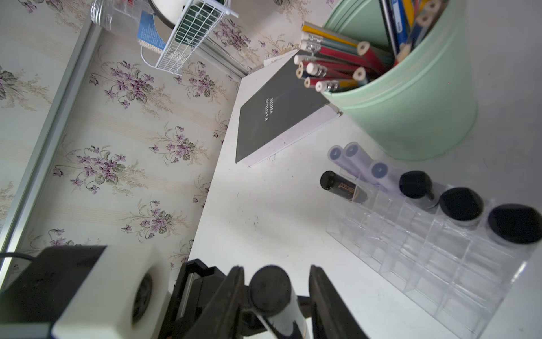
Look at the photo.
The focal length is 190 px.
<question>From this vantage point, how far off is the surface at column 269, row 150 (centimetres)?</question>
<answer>42.0cm</answer>
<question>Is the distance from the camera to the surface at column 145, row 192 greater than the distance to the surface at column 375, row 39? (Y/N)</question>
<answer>Y</answer>
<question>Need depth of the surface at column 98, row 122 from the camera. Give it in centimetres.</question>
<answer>48.7cm</answer>
